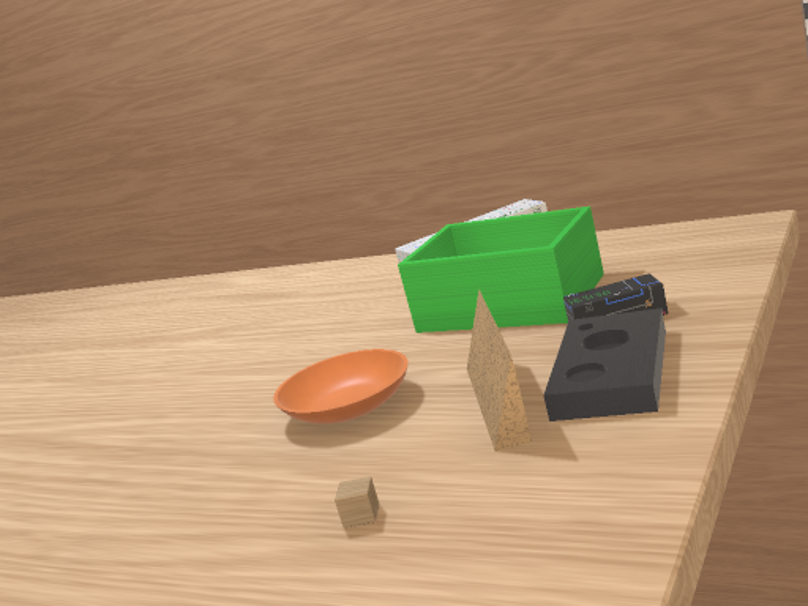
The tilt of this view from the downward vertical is 72 degrees.
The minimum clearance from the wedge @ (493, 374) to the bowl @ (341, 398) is 5 centimeters.
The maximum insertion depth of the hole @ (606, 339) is 1 centimeter.
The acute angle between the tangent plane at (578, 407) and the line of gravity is 0 degrees.
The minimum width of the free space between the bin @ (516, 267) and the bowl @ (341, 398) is 8 centimeters.
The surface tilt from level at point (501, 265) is 90 degrees.
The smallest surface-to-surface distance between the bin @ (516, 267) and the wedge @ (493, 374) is 7 centimeters.
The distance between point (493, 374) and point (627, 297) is 15 centimeters.
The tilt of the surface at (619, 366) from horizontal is 0 degrees.
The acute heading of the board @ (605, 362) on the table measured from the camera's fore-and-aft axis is 22 degrees.
